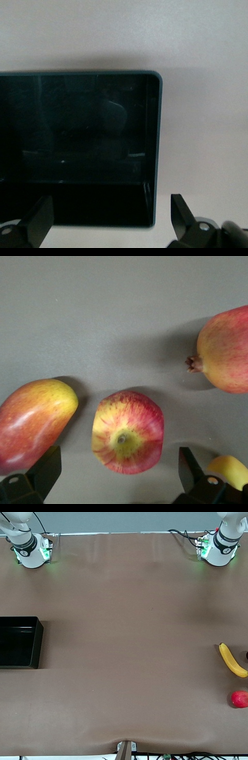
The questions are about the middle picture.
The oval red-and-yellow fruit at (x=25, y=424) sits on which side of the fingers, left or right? Left!
